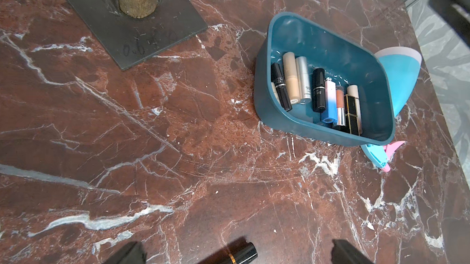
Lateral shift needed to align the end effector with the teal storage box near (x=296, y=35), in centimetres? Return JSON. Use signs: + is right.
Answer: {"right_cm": 9.8}
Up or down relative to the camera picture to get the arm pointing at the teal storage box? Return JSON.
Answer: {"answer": "up"}
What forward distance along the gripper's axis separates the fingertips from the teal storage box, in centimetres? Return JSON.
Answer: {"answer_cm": 29.3}
